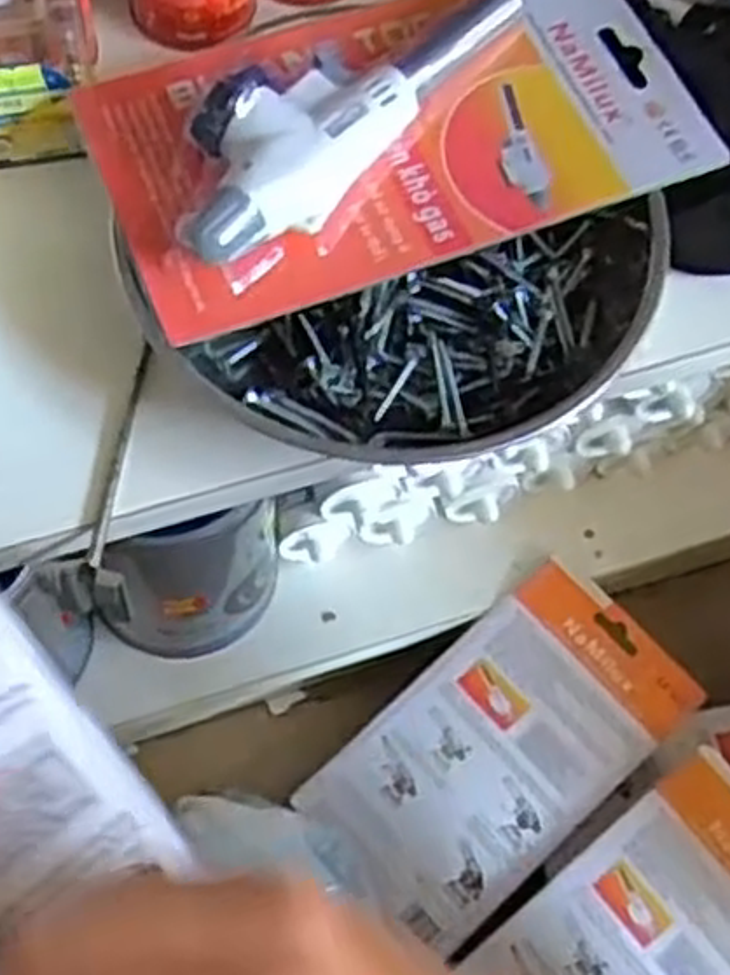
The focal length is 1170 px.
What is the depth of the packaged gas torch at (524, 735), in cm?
67.4
